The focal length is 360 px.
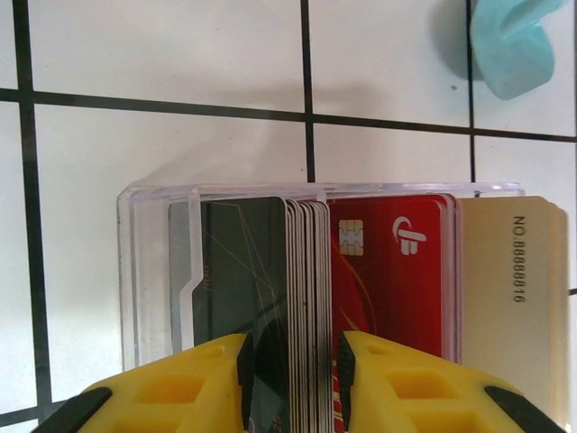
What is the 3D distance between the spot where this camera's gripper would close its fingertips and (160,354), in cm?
6.1

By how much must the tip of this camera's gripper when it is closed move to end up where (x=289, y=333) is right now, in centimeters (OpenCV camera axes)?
(-0.2, -0.9, -1.2)

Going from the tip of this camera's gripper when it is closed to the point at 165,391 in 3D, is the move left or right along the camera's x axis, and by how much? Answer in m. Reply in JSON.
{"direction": "left", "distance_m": 0.027}

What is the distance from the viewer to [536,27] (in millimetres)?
202

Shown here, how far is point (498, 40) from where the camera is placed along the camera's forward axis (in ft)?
0.61

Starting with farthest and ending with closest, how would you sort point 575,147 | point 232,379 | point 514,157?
point 575,147
point 514,157
point 232,379

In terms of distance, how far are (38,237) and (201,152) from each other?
6.0 centimetres

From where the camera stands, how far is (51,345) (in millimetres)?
114

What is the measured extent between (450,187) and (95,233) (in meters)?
0.17

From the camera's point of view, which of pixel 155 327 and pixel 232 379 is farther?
pixel 155 327

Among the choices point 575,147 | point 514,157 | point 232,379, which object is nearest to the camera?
point 232,379

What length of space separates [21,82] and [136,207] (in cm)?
5.1

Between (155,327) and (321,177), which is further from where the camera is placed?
(321,177)

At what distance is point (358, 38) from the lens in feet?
0.53

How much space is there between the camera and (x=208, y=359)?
7.5 cm

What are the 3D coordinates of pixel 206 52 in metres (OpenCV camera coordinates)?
(-0.031, -0.063, 0.133)

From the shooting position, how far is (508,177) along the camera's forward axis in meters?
0.21

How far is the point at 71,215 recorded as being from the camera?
116mm

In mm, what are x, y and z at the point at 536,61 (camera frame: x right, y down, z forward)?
(140, -89, 199)

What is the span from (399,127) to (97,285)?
0.478ft

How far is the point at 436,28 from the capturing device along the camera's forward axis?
0.18 m

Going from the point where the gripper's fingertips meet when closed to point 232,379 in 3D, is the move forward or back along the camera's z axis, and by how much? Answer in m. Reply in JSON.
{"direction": "back", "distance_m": 0.021}

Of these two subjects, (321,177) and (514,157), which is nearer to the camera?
(321,177)

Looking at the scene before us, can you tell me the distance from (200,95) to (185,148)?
0.069ft

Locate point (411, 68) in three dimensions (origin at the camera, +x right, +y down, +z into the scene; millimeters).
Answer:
(61, -75, 174)

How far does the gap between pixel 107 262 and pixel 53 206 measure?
25 mm

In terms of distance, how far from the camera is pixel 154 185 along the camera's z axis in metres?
0.13
